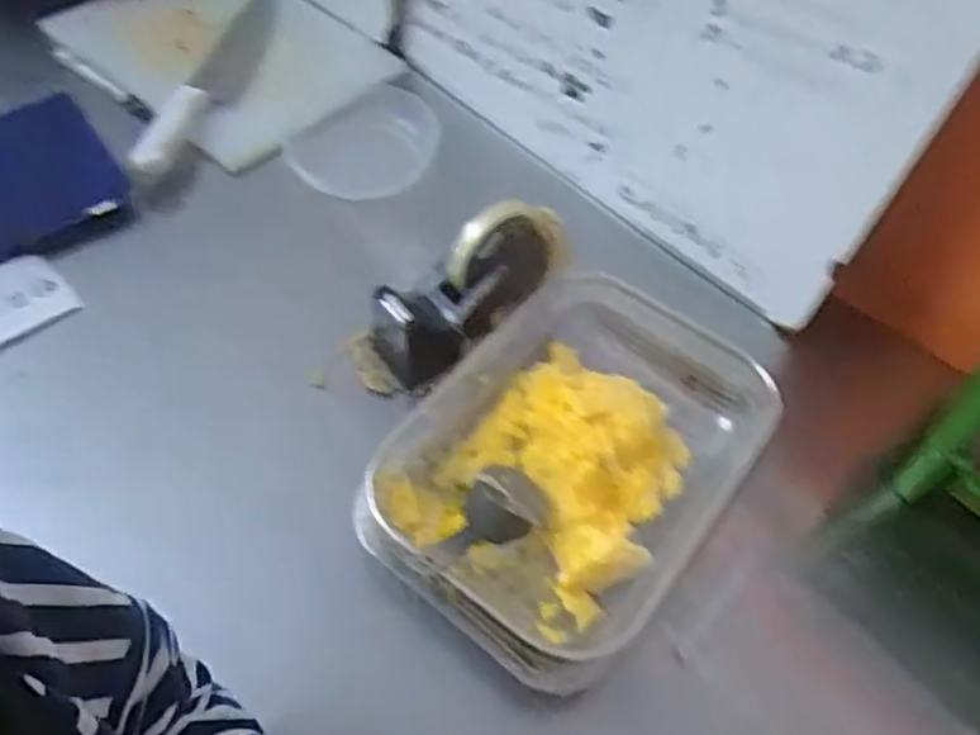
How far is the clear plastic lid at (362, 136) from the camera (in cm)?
82.7
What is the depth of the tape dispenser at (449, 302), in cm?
65.0
